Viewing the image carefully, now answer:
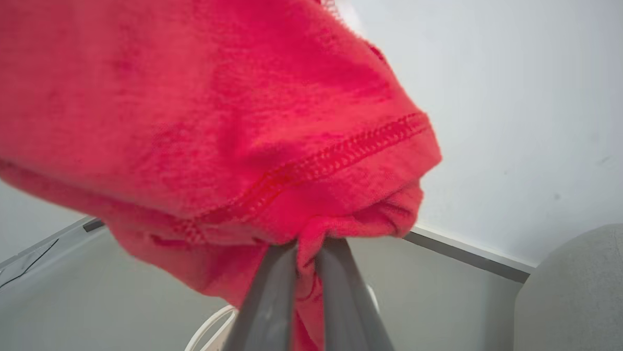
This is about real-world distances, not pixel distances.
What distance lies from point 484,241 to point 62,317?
105.5 centimetres

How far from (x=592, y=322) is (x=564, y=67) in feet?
1.20

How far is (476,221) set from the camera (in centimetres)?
56.1

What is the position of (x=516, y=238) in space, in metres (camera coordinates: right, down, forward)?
(0.447, 0.137, 0.522)

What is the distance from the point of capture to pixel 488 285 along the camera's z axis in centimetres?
57.0

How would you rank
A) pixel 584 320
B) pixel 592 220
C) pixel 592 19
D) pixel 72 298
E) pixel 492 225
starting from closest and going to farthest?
pixel 584 320 → pixel 592 19 → pixel 592 220 → pixel 492 225 → pixel 72 298

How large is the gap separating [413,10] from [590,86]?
308 mm

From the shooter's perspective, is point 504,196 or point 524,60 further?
point 504,196

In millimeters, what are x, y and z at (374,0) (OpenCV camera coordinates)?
(121, -332, 500)

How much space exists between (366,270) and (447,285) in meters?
0.20

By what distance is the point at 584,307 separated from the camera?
0.28 meters

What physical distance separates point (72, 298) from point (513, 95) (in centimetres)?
110.8

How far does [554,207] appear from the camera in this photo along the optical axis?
0.45 meters

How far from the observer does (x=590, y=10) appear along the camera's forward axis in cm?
33.1

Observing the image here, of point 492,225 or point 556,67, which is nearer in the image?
point 556,67

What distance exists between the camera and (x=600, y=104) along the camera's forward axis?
362 millimetres

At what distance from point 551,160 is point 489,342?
37.6 centimetres

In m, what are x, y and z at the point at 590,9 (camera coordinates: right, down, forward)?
(0.389, -0.233, 0.331)

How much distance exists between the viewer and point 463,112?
0.49 metres

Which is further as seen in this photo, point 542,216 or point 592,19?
point 542,216

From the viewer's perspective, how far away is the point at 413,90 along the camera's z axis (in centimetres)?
52.4

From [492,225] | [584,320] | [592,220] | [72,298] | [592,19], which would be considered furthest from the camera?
[72,298]

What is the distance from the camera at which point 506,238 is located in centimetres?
53.5
